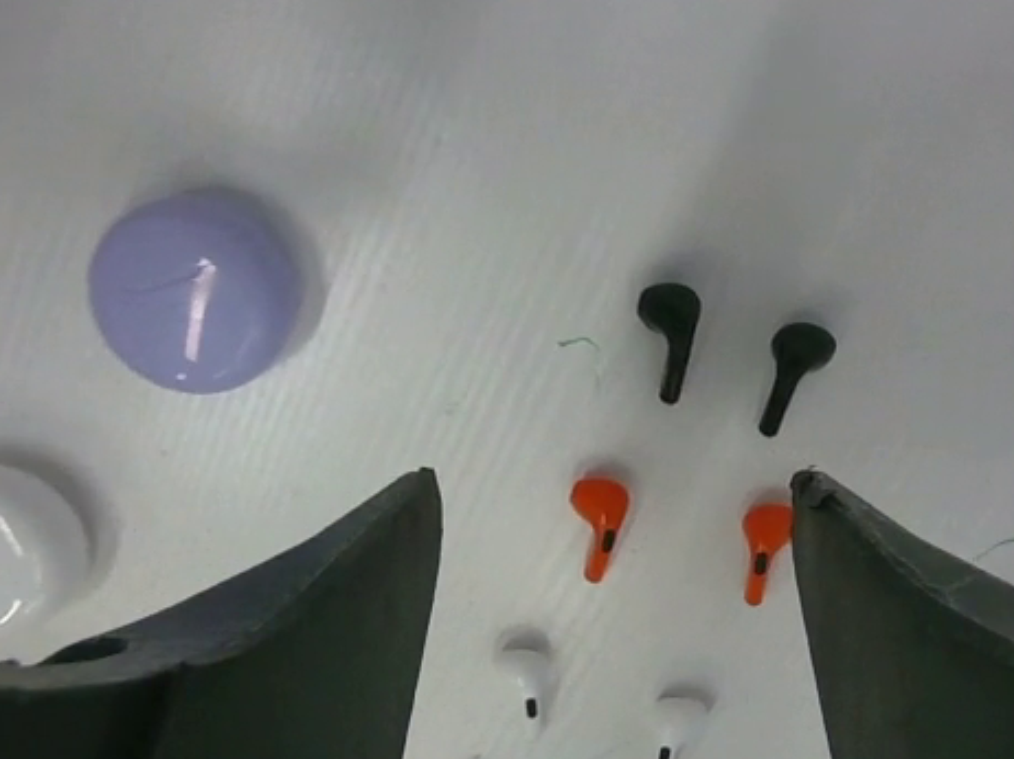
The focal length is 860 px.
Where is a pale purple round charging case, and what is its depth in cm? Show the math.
Location: (194, 277)
Edges: (104, 339), (287, 248)
Size in the image = √((287 - 104)² + (339 - 248)²) = 204 px
Actual size ≈ 5.0 cm
Distance = focal length × actual size / size in the image = 860 × 5.0 / 204 = 21.1 cm
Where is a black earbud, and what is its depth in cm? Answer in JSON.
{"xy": [666, 306], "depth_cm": 22.0}
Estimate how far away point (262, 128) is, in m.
0.21
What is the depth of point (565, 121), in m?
0.21
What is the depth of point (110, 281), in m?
0.21
